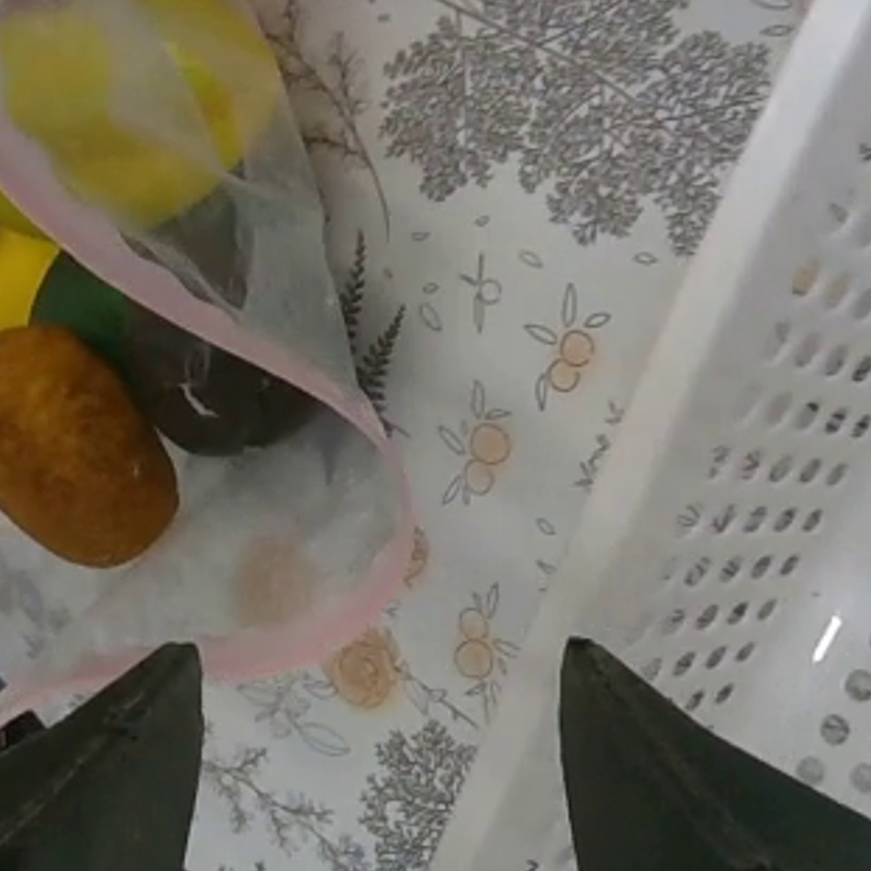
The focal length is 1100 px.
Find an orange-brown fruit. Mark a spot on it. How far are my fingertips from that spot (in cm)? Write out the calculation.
Where the fingertips would meet: at (379, 666), depth ≈ 14.9 cm
Orange-brown fruit: at (43, 427), depth ≈ 27.3 cm
Ahead = object depth - fingertip depth = 27.3 - 14.9 = 12.4 cm
Right of the fingertips ≈ -8.5 cm
Down from the fingertips ≈ -4.3 cm
Distance = √(ahead² + right² + down²) = √(12.4² + (-8.5)² + (-4.3)²) = 15.6 cm
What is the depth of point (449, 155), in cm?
30.5
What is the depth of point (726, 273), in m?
0.171
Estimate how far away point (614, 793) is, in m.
0.110
